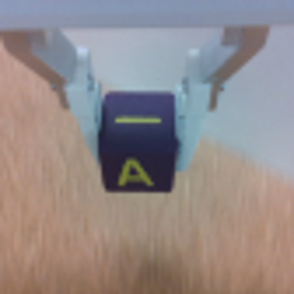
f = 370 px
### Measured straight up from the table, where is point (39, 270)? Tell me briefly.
Its height is 0.0 cm.

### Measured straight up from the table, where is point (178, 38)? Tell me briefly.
Its height is 6.7 cm.

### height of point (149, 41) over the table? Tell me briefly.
Its height is 5.4 cm.

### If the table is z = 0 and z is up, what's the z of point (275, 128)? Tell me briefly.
Its height is 3.3 cm.

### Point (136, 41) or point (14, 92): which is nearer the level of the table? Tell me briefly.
It's point (14, 92).

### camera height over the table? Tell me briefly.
The camera is at 23.8 cm.

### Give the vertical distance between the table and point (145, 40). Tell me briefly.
Its height is 5.3 cm.

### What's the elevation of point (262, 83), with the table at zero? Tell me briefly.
Its height is 6.4 cm.

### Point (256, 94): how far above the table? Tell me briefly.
Its height is 5.3 cm.

